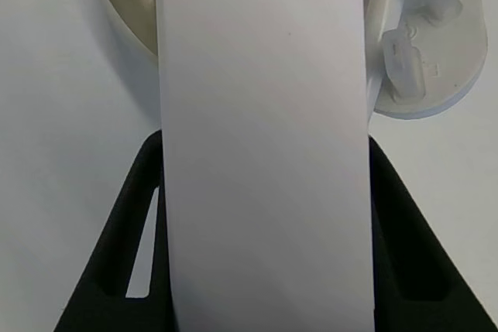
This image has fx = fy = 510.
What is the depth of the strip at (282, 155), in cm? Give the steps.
Real size ≈ 3.2 cm
Edges: (164, 161), (368, 152)
Size in the image = √((368 − 164)² + (161 − 152)²) = 204 px
Depth = focal length × real size ÷ size in the image = 510 × 3.2 ÷ 204 = 8.0 cm
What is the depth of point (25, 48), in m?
0.185
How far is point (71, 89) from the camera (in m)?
0.189
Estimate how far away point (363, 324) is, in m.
0.081
